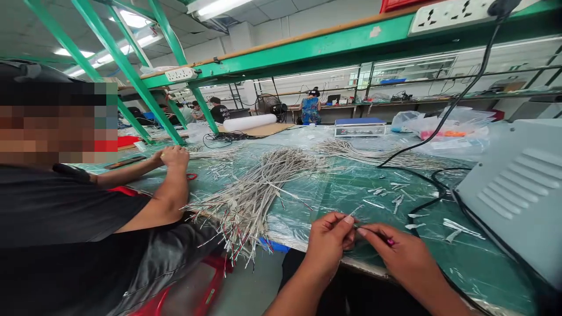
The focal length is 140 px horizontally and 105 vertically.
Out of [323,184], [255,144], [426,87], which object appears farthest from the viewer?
[426,87]

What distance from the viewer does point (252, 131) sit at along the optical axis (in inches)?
48.57

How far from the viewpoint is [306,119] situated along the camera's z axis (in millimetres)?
2685

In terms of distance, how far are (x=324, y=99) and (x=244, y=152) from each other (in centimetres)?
291.8

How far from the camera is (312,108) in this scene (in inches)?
99.57

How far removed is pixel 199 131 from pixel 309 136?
89.2cm

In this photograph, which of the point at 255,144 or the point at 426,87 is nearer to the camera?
the point at 255,144

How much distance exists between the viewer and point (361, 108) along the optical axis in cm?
316.1

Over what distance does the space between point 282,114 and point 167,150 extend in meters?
1.428

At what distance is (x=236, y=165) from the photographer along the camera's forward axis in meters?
0.648

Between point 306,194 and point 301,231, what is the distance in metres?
0.138

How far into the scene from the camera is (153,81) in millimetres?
722

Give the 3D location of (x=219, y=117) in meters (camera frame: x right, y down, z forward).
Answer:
(-1.550, -1.333, 3.366)

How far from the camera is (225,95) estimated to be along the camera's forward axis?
396.3 cm

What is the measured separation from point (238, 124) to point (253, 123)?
0.481 feet

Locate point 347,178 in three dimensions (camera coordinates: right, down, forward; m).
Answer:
(0.220, 0.087, 0.479)

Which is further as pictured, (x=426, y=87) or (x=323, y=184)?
(x=426, y=87)

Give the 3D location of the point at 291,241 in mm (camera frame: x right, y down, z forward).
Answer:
(16, 226, 288)

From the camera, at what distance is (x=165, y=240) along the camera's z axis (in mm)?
458

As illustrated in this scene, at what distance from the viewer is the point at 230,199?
343mm

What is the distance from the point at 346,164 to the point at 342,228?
394mm

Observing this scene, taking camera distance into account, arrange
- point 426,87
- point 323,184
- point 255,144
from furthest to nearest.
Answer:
1. point 426,87
2. point 255,144
3. point 323,184
